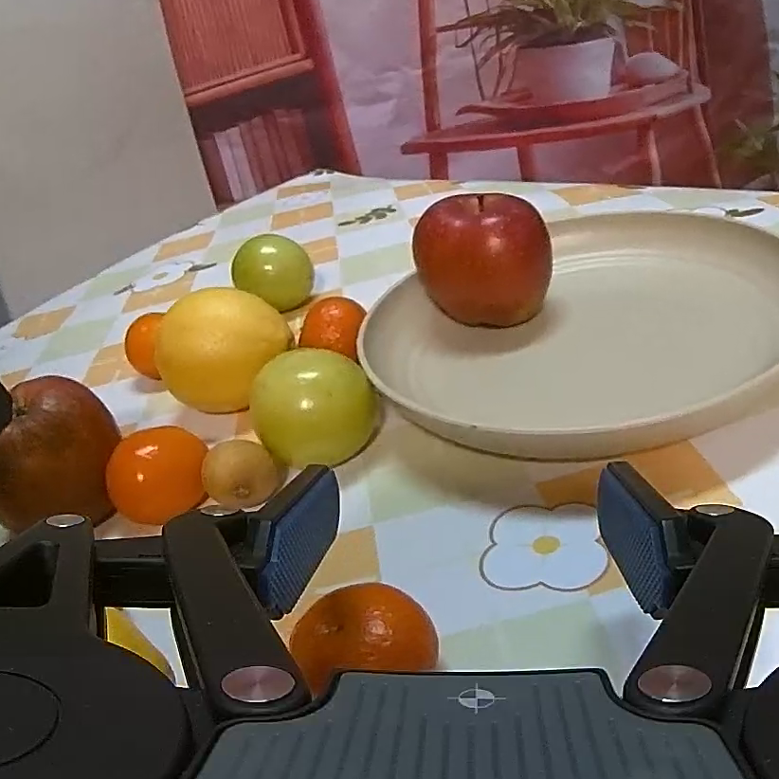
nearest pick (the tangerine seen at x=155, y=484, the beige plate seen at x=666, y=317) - The tangerine
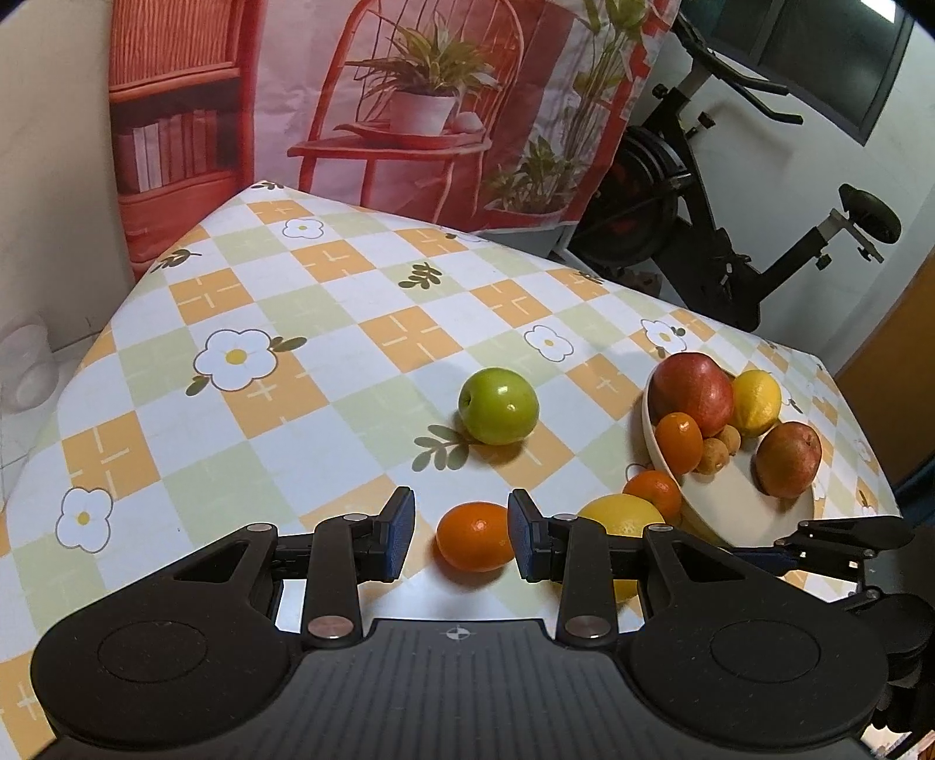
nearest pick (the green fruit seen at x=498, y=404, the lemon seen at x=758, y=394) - The green fruit
